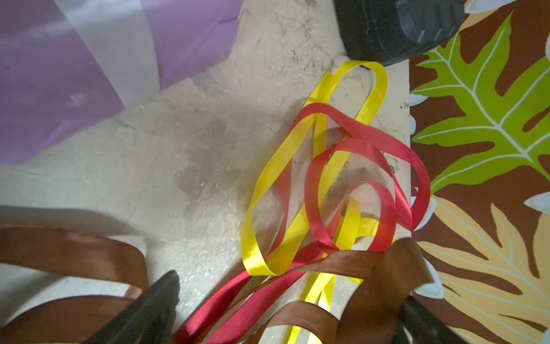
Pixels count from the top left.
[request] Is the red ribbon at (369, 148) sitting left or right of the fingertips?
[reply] Looks like right.
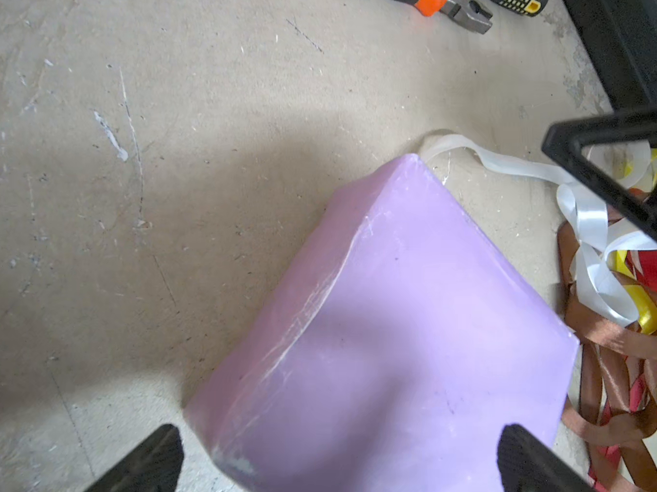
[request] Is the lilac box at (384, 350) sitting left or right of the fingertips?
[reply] Looks like right.
